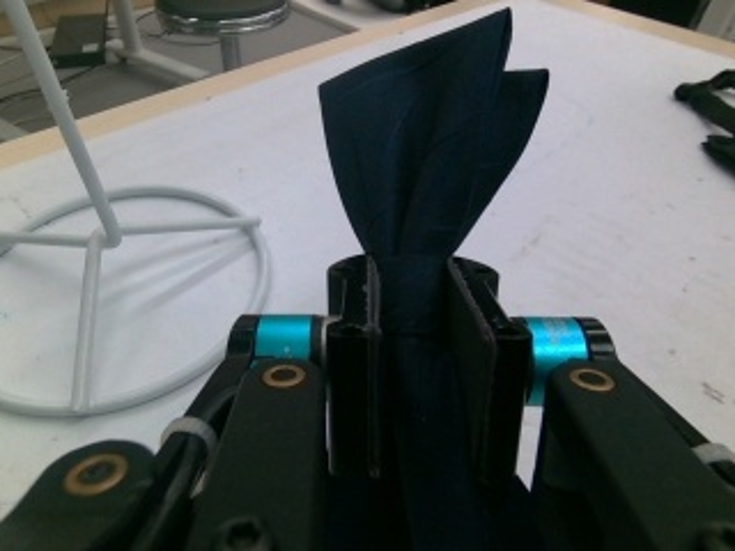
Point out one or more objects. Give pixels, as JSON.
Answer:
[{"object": "navy bow tie", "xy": [426, 148]}]

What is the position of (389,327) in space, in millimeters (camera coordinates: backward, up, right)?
(-85, -9, 4)

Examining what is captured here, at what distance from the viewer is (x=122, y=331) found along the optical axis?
208mm

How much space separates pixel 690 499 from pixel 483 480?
0.03 m

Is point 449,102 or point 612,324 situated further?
point 612,324

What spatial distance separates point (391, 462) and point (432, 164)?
51 millimetres

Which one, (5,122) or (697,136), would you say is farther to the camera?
(5,122)

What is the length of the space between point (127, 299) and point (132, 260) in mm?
26

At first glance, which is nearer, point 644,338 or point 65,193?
point 644,338

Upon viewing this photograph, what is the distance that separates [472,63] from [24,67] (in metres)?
2.25

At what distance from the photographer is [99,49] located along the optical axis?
71.91 inches

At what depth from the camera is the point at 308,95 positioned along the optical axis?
0.36m

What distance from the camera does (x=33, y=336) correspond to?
0.20m

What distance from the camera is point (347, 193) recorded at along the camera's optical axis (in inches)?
3.66

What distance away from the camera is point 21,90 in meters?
1.67

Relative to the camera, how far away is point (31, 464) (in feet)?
0.55

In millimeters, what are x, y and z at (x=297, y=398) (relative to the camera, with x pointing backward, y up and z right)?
(-60, -15, -9)

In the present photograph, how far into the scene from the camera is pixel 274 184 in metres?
0.28
